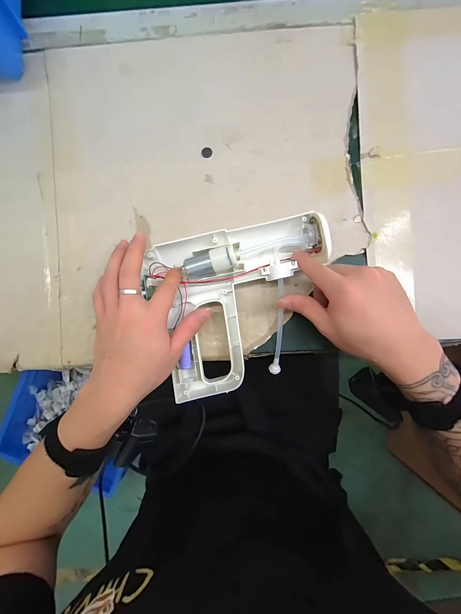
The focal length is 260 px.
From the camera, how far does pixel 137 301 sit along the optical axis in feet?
0.82

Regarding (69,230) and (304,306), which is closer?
(304,306)

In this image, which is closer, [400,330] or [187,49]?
[400,330]

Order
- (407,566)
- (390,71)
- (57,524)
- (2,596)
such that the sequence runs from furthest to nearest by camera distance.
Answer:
(407,566) > (390,71) > (57,524) > (2,596)

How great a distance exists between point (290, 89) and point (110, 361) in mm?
389

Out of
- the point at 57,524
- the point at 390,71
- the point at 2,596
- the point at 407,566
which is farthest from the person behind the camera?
the point at 407,566

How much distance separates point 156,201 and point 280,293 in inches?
7.70

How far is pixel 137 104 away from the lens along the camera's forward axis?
32.3 centimetres

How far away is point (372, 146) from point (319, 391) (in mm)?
358

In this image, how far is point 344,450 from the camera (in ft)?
3.80

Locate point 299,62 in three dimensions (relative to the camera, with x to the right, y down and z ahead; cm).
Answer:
(8.8, -31.1, 32.5)

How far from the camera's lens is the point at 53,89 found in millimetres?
330

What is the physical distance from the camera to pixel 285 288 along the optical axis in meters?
0.32

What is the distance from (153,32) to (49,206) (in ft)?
0.85

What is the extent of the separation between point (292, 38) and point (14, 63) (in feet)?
1.15

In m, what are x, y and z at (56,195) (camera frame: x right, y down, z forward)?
(-0.225, -0.144, 0.329)

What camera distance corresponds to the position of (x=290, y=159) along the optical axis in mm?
320

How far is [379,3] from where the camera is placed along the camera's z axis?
12.86 inches

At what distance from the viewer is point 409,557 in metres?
1.03

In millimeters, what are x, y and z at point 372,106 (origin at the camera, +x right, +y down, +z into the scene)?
(177, -251, 319)

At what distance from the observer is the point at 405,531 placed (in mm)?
1045

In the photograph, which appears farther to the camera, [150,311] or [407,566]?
[407,566]

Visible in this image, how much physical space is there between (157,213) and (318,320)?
234 mm
